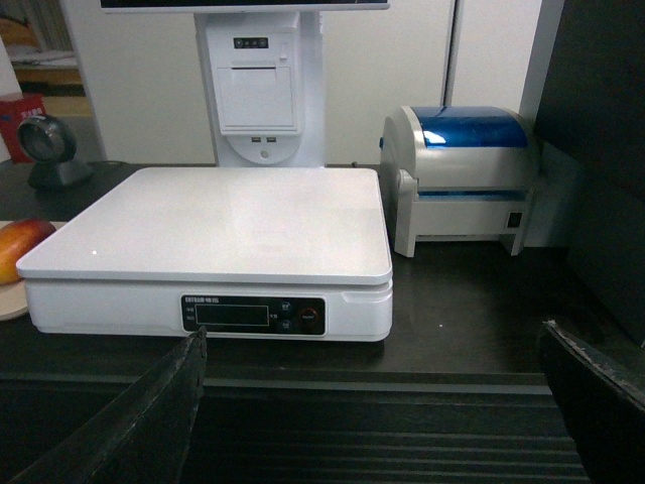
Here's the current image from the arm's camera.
depth check: the point at 567,275 vs the point at 370,373, which is farther
Answer: point at 567,275
Along the viewing direction, how far away is the point at 94,439? Answer in inches. Leave out the unit.
Answer: 2.6
Please identify which of the point at 574,417 and the point at 507,434 is nearest the camera.
Answer: point at 574,417
